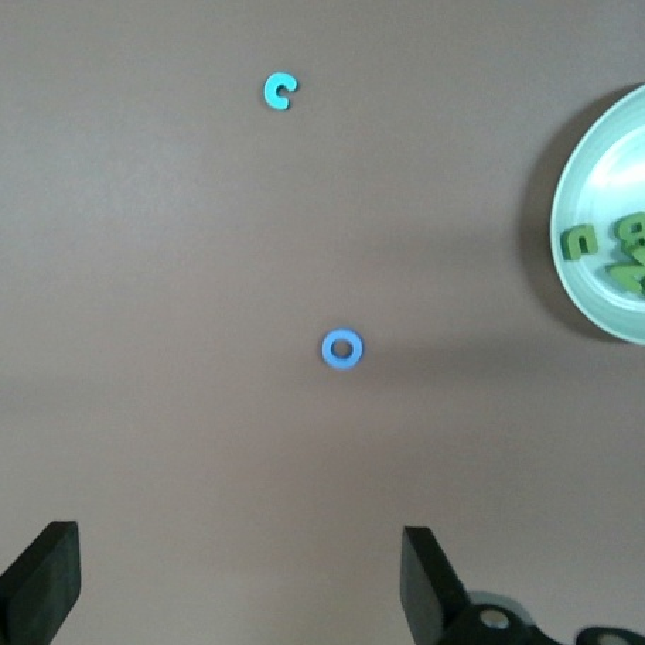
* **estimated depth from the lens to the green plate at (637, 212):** 41.6 centimeters
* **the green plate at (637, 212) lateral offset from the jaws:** right by 28.7 centimeters
